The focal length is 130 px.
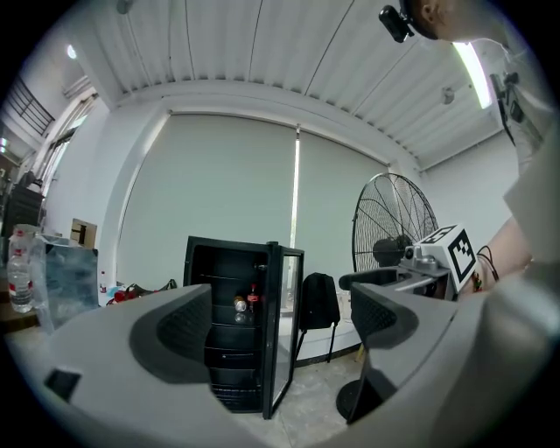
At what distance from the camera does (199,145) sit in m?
1.205

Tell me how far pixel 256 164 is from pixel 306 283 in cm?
125.4

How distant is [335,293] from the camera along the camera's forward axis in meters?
1.004

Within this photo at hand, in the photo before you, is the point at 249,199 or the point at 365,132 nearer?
the point at 249,199

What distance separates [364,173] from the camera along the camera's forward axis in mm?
1750

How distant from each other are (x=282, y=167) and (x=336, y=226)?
0.885m

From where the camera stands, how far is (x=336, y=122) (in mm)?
1552

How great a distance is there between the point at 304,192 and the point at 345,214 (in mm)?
570

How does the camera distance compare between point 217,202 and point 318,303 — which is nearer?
point 318,303

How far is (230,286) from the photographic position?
29.30 inches

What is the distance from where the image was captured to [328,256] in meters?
1.308

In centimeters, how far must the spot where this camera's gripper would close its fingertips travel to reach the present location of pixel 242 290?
78.3

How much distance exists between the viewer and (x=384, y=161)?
1.933 metres

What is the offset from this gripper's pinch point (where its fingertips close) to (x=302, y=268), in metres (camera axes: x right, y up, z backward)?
(0.126, -0.240, -0.718)

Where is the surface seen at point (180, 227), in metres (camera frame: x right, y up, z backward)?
(-0.897, -0.034, -1.011)

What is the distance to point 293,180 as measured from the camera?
138.9 centimetres

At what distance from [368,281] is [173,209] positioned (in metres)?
1.433

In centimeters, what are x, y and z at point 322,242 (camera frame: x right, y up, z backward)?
(42.0, -20.3, -132.2)

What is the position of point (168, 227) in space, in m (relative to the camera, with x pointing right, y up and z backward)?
(-1.018, -0.035, -0.978)

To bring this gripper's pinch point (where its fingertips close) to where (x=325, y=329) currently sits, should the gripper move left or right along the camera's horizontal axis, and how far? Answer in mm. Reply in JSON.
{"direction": "right", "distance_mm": 374}

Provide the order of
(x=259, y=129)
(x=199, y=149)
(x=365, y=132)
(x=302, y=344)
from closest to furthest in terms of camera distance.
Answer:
(x=302, y=344) < (x=199, y=149) < (x=259, y=129) < (x=365, y=132)

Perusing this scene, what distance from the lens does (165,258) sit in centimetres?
91.6

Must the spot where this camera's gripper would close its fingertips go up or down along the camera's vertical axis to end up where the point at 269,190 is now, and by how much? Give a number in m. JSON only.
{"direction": "up", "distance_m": 0.383}

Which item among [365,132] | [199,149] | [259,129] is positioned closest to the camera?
[199,149]

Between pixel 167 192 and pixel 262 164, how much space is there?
101.3 cm

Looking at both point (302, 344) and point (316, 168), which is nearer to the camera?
point (302, 344)

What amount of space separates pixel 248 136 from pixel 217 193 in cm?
81.5
